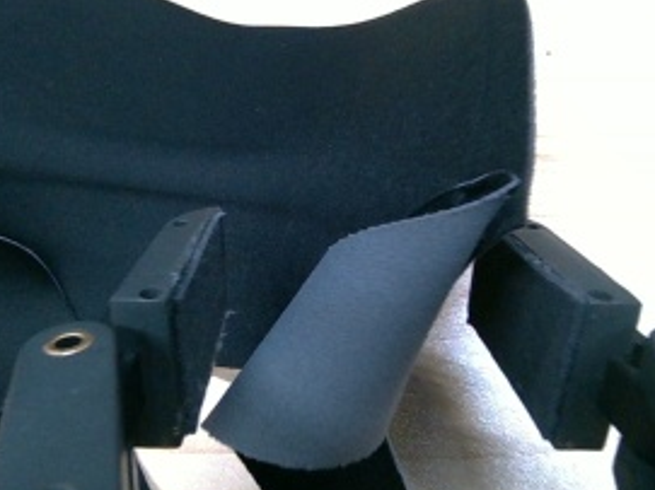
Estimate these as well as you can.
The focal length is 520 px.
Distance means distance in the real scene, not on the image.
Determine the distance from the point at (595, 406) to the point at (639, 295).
7 cm
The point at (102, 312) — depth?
14 cm
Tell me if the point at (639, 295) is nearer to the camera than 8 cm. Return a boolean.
false
